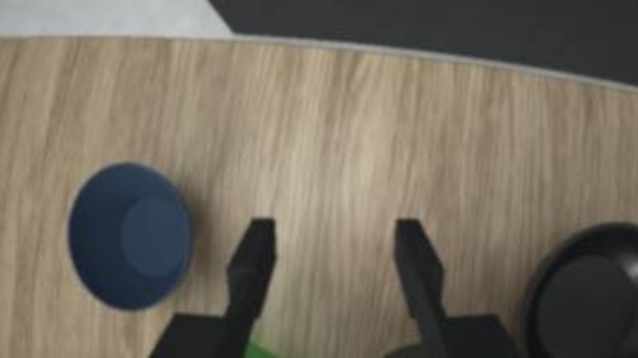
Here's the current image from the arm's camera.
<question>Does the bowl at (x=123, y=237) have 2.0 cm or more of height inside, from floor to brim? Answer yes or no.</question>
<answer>yes</answer>
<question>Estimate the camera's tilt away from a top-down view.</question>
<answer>10 deg</answer>
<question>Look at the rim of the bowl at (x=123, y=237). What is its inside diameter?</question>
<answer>8.0 cm</answer>
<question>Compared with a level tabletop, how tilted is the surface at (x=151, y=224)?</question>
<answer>0 deg</answer>
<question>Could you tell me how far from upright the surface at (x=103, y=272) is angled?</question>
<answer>25 deg</answer>
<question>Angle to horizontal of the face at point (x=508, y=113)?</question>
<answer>0 deg</answer>
